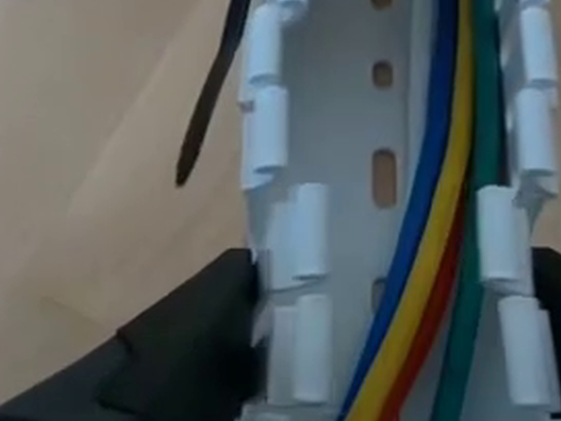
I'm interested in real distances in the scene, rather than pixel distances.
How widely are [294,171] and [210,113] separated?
53 mm

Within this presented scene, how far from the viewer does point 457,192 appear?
0.09 metres

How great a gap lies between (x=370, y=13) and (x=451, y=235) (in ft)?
0.12

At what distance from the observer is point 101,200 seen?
141 millimetres

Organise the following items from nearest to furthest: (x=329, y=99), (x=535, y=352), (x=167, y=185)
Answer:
1. (x=535, y=352)
2. (x=329, y=99)
3. (x=167, y=185)

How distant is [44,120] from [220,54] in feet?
0.14

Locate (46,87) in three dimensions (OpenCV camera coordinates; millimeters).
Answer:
(-53, -28, 153)

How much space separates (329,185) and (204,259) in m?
0.04

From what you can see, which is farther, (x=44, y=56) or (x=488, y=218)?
(x=44, y=56)

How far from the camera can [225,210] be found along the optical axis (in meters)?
0.14

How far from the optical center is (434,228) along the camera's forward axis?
8.9cm

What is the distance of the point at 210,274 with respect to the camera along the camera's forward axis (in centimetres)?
9.7

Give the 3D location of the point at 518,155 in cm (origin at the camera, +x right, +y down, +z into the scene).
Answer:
(3.1, -0.7, 8.3)

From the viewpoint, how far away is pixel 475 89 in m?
0.09

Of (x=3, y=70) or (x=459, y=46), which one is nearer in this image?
(x=459, y=46)

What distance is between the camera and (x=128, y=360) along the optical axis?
0.07 meters

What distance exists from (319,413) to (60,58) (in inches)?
4.24

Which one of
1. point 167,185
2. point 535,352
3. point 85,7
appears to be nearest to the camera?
point 535,352

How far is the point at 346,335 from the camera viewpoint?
9.3 centimetres

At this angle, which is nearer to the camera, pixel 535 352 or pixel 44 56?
pixel 535 352

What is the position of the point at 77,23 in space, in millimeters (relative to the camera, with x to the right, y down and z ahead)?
(-48, -45, 160)

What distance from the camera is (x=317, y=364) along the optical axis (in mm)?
80

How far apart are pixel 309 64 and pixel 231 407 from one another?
0.167 ft
